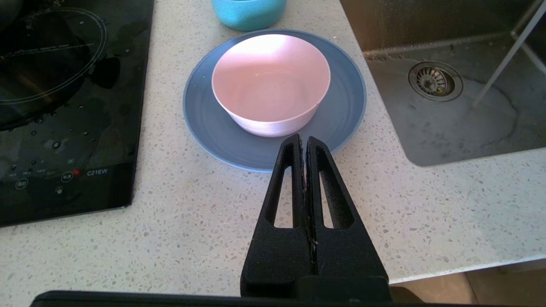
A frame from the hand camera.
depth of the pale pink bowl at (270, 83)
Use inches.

11.8 in

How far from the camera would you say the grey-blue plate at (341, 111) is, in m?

0.280 m

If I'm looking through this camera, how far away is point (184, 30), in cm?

37.7 cm

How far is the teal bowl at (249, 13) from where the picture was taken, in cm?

35.0 cm

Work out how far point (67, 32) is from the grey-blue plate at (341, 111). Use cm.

40.7 cm

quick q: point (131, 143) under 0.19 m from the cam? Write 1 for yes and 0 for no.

0

